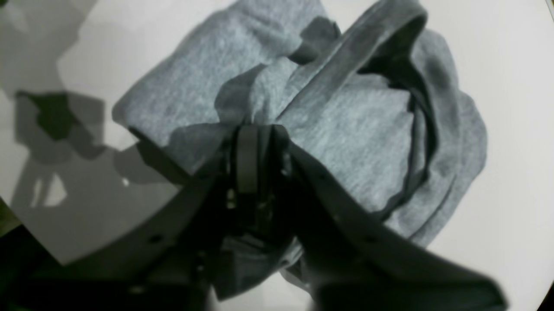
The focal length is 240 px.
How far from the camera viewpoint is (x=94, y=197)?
15.2 cm

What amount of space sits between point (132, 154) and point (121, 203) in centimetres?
3.4

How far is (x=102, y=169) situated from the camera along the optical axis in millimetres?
151

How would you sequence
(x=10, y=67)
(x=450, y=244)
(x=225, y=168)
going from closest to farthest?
(x=225, y=168)
(x=10, y=67)
(x=450, y=244)

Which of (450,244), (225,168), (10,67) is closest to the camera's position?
(225,168)

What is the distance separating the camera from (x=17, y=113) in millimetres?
133

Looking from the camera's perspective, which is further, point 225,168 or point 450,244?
point 450,244

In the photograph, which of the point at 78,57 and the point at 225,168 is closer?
the point at 225,168

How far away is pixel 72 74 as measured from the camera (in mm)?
137

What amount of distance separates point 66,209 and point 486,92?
1.226ft

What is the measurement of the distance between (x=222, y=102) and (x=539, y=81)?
0.36 metres

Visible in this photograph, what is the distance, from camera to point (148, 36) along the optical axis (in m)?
0.14

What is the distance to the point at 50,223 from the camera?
147mm

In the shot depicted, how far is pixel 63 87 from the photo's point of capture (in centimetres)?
13.7

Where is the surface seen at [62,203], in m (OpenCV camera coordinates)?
(-0.135, 0.030, 0.147)

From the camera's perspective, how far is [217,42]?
143 mm

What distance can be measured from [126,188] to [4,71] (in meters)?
0.09

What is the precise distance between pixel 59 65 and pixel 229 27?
3.94 inches

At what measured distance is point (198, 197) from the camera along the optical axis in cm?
7.4

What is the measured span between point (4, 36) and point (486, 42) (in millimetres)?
371

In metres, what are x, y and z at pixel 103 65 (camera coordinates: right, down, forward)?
(-0.104, -0.054, 0.141)

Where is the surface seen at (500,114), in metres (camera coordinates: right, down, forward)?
(0.241, -0.045, 0.253)
